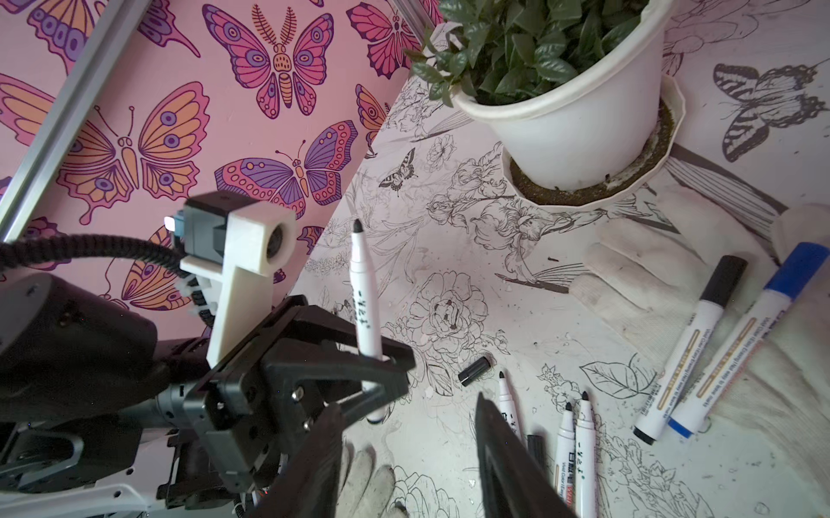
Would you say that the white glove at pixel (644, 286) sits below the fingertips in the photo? Nope
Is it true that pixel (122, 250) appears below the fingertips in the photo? Nope
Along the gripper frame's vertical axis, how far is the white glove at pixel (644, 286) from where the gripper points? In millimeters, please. 40 millimeters down
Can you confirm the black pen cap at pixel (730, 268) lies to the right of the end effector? Yep
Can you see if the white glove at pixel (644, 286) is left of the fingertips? Nope
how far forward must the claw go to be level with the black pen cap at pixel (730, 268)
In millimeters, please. 118 millimeters
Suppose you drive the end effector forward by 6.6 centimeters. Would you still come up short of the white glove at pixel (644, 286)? Yep
